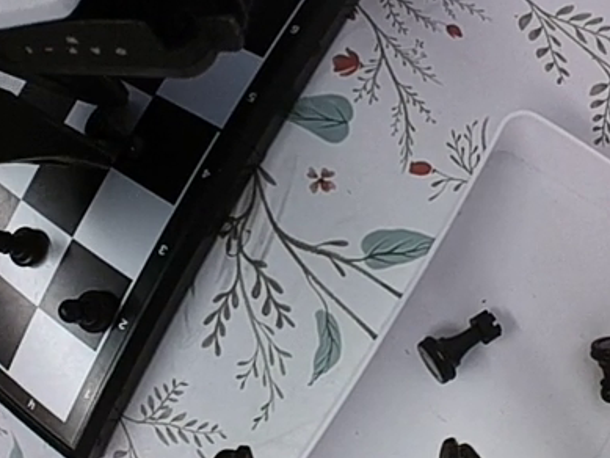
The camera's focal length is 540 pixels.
From where the camera is, is the surface at <458, 29> the more distant one compared to the surface at <41, 66>? True or false? true
Camera distance of the surface at <579, 383>? 17.6 centimeters
From this vantage point, how far off is the surface at <113, 115>? 19.9 centimeters
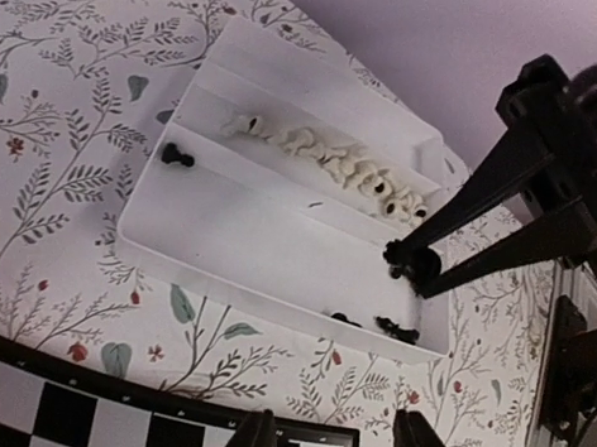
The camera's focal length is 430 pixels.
From where the camera is, is the surface at <258, 291> the more distant one compared to the surface at <543, 409>? True or false? false
Camera distance of the surface at <14, 68>? 28.4 centimeters
From this vantage point, how far off is the surface at <177, 331>? 26.8 centimeters
